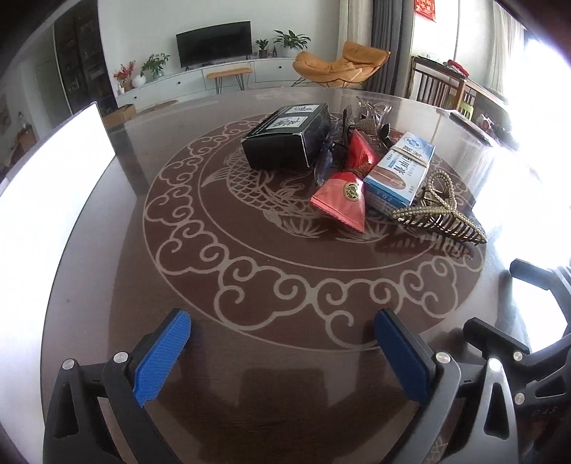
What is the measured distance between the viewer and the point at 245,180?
19.0 centimetres

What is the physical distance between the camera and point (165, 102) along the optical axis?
1985 millimetres

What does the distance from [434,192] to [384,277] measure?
84mm

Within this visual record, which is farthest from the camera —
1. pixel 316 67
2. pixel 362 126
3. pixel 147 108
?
pixel 147 108

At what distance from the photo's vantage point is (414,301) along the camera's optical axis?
0.389ft

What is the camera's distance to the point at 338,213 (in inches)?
5.66

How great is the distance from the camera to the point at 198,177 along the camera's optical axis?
196mm

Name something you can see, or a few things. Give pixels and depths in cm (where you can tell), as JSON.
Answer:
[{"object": "black box", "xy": [286, 137], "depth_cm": 15.9}, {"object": "round brown table", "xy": [250, 339], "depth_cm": 11.0}, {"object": "white panel", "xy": [50, 193]}, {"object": "rubber band", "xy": [410, 156]}]

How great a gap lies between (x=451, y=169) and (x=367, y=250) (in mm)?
219

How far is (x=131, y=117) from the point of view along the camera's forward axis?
71.99 inches

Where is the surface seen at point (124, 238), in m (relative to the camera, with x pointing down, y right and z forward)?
(-0.008, -0.133, 0.153)

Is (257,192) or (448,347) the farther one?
(257,192)

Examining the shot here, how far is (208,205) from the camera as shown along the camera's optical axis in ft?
0.562

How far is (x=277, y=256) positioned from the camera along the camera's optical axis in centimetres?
14.1

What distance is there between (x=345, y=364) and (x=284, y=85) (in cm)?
283.2

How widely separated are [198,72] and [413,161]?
8.966ft

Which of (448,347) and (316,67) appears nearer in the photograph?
(448,347)

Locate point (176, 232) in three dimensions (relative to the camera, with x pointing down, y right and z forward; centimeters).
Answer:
(-1.2, -7.9, 15.5)
